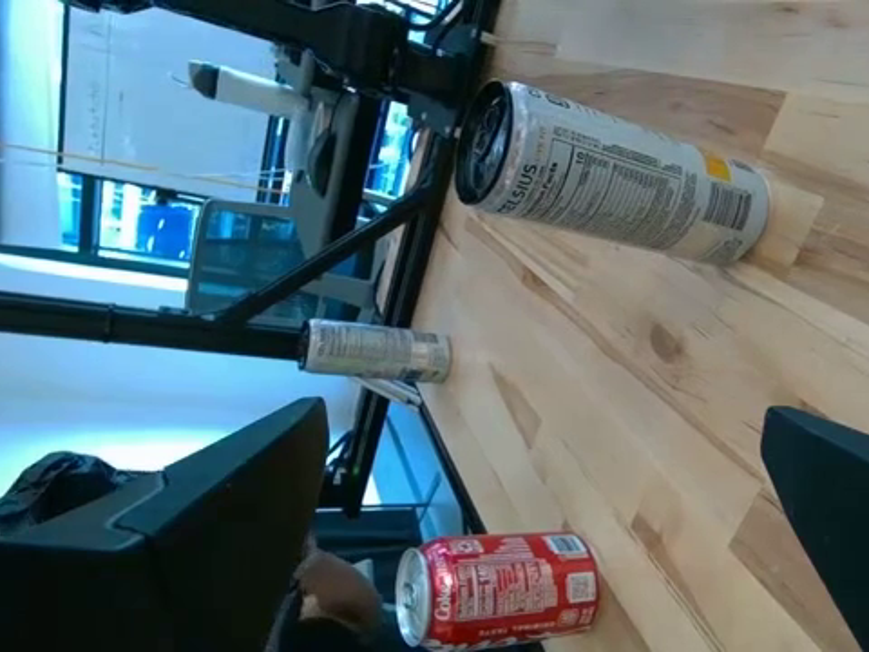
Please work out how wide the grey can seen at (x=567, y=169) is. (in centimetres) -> I'd say 5.3 cm.
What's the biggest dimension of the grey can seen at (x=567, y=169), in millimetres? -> around 162 mm
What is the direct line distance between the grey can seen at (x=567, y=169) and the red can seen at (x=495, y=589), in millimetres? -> It comes to 246 mm.
